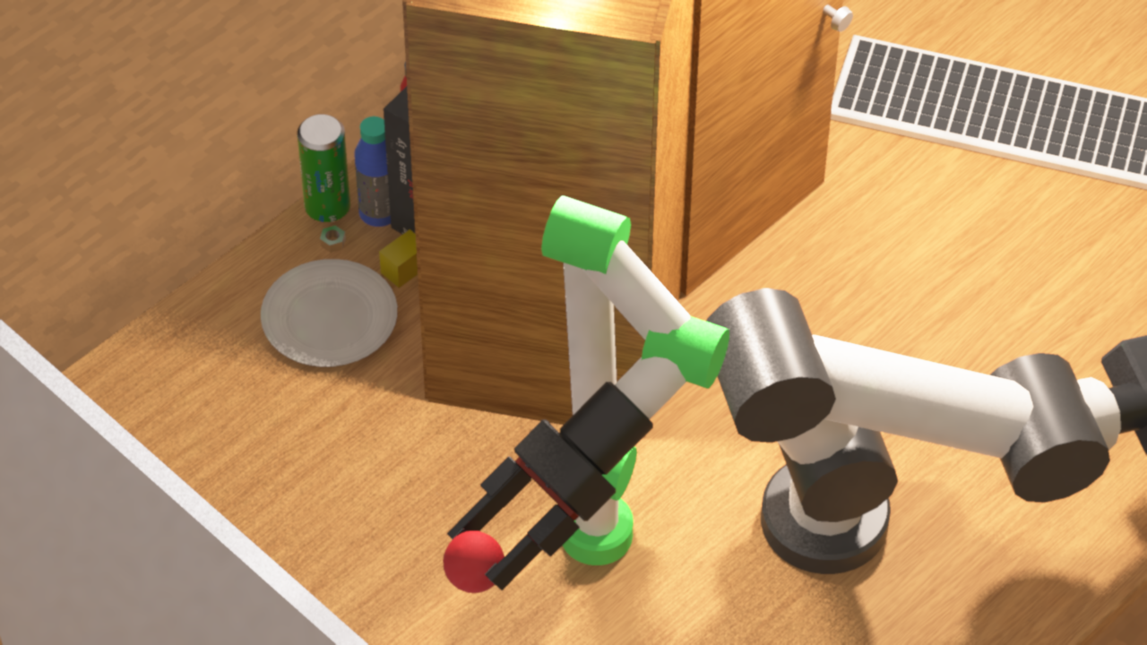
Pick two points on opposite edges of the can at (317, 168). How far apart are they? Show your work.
Physical size ≈ 5.2 cm
Edges: (301, 170), (347, 166)
Apparent size = √((347 - 301)² + (170 - 166)²) = 46 px
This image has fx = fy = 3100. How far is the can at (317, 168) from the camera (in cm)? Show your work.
Distance = focal length × physical size / apparent size = 3100 × 5.2 / 46 = 350.4 cm
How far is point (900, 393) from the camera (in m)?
3.037
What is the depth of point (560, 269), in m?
3.156
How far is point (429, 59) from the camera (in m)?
2.947
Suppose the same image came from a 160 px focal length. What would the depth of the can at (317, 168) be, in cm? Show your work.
Distance = focal length × physical size / apparent size = 160 × 5.2 / 46 = 18.1 cm
